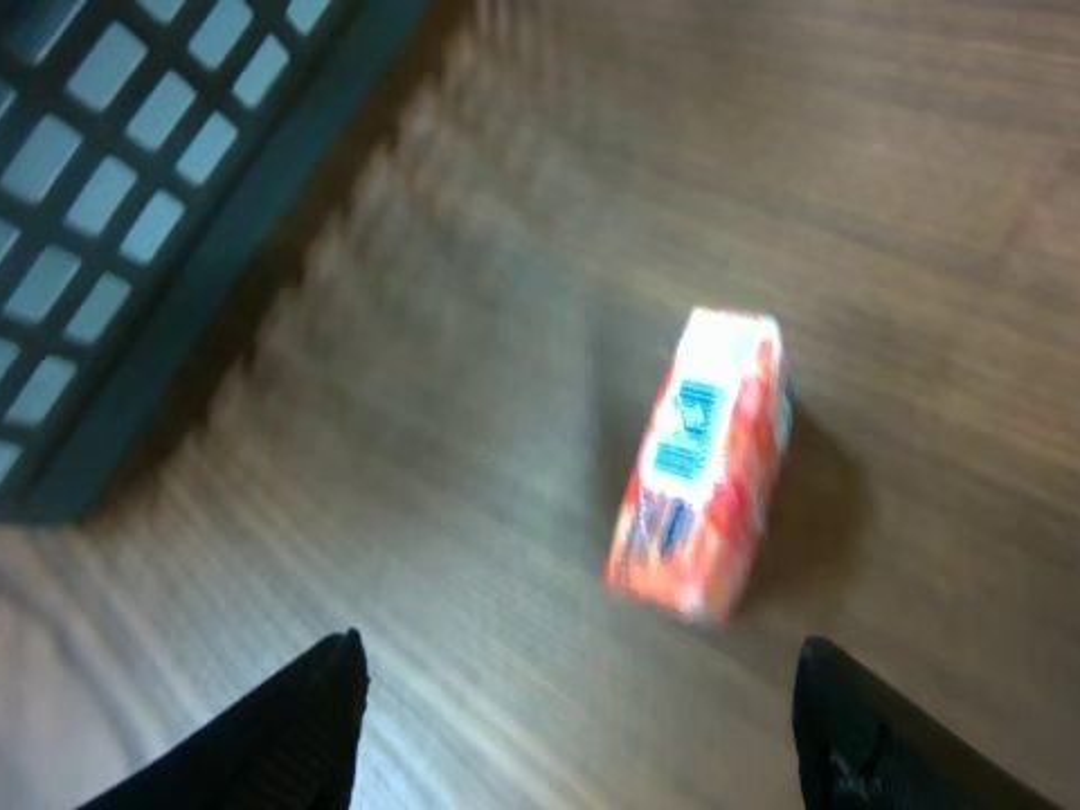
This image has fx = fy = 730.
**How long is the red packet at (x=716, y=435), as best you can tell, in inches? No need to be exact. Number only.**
3

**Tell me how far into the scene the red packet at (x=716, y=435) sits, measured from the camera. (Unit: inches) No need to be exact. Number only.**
7

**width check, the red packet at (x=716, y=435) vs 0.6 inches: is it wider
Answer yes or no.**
yes

